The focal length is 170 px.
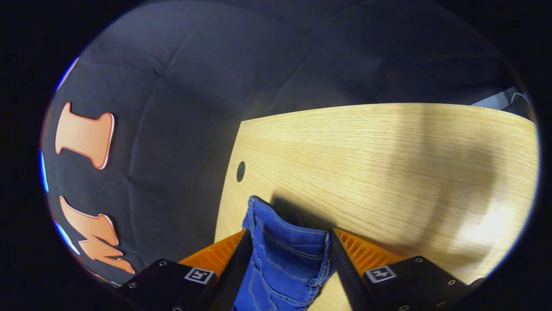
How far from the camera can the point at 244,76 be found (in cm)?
42.3

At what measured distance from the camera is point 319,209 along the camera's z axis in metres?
0.146

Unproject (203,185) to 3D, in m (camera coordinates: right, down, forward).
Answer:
(-0.209, 0.094, 0.445)

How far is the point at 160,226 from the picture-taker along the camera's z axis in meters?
0.375

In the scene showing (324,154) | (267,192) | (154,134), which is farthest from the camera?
(154,134)

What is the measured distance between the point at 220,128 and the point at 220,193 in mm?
218

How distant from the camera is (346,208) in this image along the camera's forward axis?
120 millimetres

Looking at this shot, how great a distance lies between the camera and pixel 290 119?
9.40 inches

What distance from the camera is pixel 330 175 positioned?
0.147 m

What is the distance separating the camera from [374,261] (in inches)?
2.55

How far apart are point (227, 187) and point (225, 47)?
0.462 meters

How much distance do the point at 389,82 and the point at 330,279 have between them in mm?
564

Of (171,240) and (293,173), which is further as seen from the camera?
(171,240)

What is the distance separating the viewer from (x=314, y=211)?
0.151 meters

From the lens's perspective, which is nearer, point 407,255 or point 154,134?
point 407,255

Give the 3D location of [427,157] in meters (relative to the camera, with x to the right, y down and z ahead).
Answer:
(0.096, 0.000, 0.074)

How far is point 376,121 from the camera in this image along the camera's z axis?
0.118 m

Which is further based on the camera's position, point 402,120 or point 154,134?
point 154,134

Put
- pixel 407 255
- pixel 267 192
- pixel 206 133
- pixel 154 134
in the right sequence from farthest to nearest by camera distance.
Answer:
pixel 206 133 > pixel 154 134 > pixel 267 192 > pixel 407 255

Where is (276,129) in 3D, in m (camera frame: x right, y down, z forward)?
(0.000, -0.048, 0.269)

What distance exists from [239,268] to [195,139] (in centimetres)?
39.8

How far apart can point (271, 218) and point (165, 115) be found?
0.392m

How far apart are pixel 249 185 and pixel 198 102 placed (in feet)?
0.945
